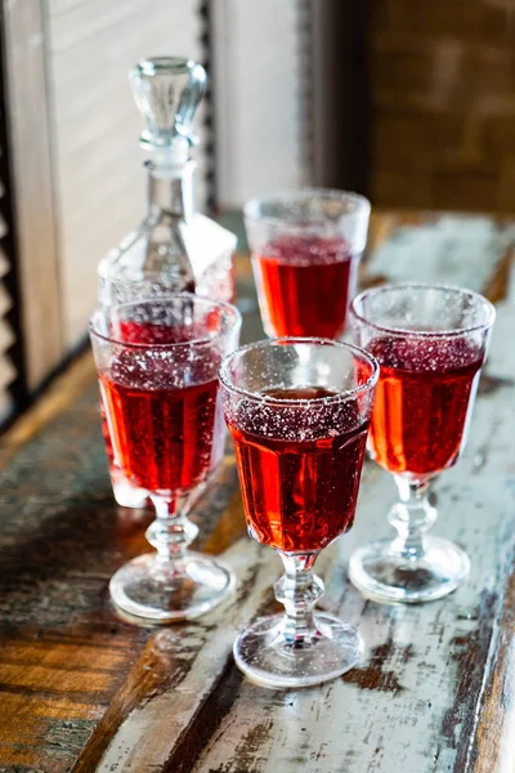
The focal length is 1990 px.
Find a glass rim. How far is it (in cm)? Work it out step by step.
Pixel: (300, 401)
Edges: (219, 372), (379, 370)
Size in pixels = sqrt((379 - 219)**2 + (372 - 370)**2) = 160 px
Real size ~ 7.5 cm
Depth = focal length * real size / size in pixels = 1990 * 7.5 / 160 = 93.3 cm
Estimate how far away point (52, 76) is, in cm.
137.2
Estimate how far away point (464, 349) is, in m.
0.99
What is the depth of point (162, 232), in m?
1.14
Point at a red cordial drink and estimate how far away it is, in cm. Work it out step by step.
Pixel: (300, 477)
Edges: (290, 552), (312, 388)
Size in pixels = sqrt((312 - 290)**2 + (552 - 388)**2) = 165 px
Real size ~ 7.7 cm
Depth = focal length * real size / size in pixels = 1990 * 7.7 / 165 = 92.9 cm
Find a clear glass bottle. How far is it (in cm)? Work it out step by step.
Pixel: (168, 215)
Edges: (140, 505), (175, 57)
Size in pixels = sqrt((175 - 140)**2 + (505 - 57)**2) = 449 px
Real size ~ 25.4 cm
Depth = focal length * real size / size in pixels = 1990 * 25.4 / 449 = 112.6 cm
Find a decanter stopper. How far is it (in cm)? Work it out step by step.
Pixel: (168, 104)
Edges: (166, 57), (173, 164)
Size in pixels = sqrt((173 - 166)**2 + (164 - 57)**2) = 107 px
Real size ~ 5.9 cm
Depth = focal length * real size / size in pixels = 1990 * 5.9 / 107 = 109.7 cm
